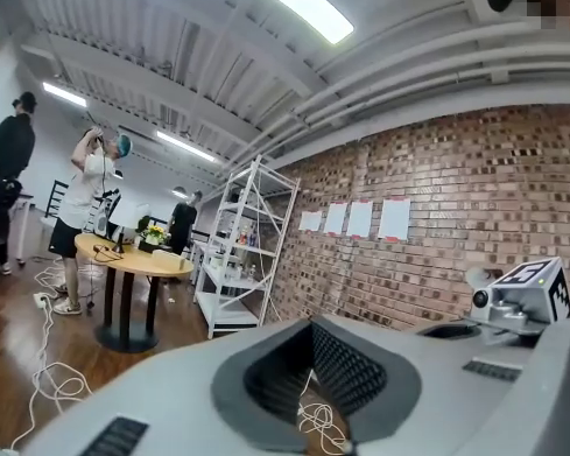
Given the spot at [351, 69] and the spot at [205, 289], the farther one from the lens is the spot at [205, 289].
The z-distance from the camera to the spot at [378, 204] is one hundred nineteen centimetres.
When the spot at [191, 276] and the spot at [281, 128] are compared by distance to the camera, the closer is the spot at [281, 128].
In camera coordinates, the spot at [297, 109] has a depth of one hundred sixty-four centimetres.
Measured point to point, the spot at [347, 156] and the spot at [378, 204] are sixty-seven centimetres apart.
The camera sees the spot at [347, 156] at a depth of one hundred fifty-nine centimetres.
The straight-line distance between the spot at [297, 109] and the spot at [191, 276] is three hundred thirteen centimetres.
